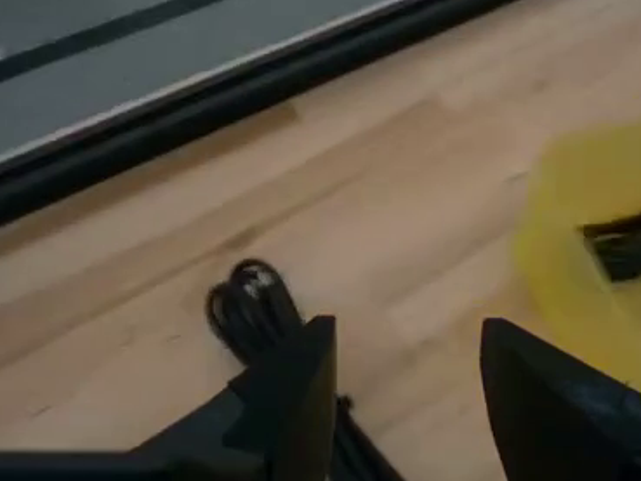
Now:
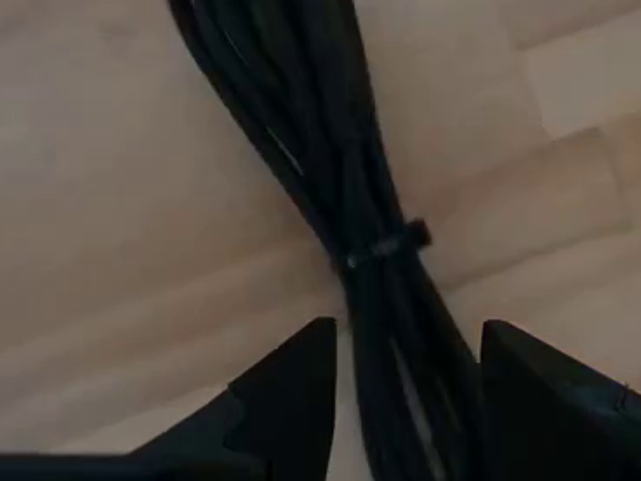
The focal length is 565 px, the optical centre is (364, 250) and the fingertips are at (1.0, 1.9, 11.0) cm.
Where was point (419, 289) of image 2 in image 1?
[355, 434]
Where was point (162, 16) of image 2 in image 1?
[205, 330]
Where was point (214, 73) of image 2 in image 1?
[229, 341]
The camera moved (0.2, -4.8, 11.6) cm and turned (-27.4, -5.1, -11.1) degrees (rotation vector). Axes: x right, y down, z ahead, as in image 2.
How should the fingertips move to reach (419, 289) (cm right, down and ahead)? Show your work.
Same point in image 1: (355, 434)
Lens distortion: small
Corrected for the turn = (355, 434) rotated by (27.4, 5.1, 11.1) degrees = (397, 158)
Parallax in y = 158 - 289 = -131 px
Pixels from centre = 158 - 250 = -92 px
Depth = (focal length * move down - pixels from centre * move ahead) / parallax = (565 * (-4.8) - (-92) * 11.6) / (-131) = (-2712 - (-1067.2)) / (-131) = -1644.8 / (-131) = 12.6 cm
Right of the camera = (x - centre x) * depth / focal length = (419 - 364) * 12.6 / 565 = 1.2 cm
Down from the camera = (y - centre y) * depth / focal length = (289 - 250) * 12.6 / 565 = 0.9 cm
From the fingertips = (right, down, depth) - fingertips = (1.2, 0.9, 12.6) - (1.0, 1.9, 11.0) = (0.2, -1.0, 1.6) cm
Between the fingers? no
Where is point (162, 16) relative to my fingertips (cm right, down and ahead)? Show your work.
Same point in image 1: (205, 330)
Lens distortion: small
Corrected for the turn = (205, 330) rotated by (27.4, 5.1, 11.1) degrees = (265, 25)
Parallax in x = 265 - 162 = 103 px
Pixels from centre = 265 - 364 = -99 px
Depth = (focal length * move right - pixels from centre * move ahead) / parallax = (565 * 0.2 - (-99) * 11.6) / 103 = (113 - (-1148.4)) / 103 = 1261.4 / 103 = 12.2 cm
Right of the camera = (x - centre x) * depth / focal length = (162 - 364) * 12.2 / 565 = -4.4 cm
Down from the camera = (y - centre y) * depth / focal length = (16 - 250) * 12.2 / 565 = -5.1 cm
From the fingertips = (right, down, depth) - fingertips = (-4.4, -5.1, 12.2) - (1.0, 1.9, 11.0) = (-5.4, -7.0, 1.2) cm
Between the fingers? no
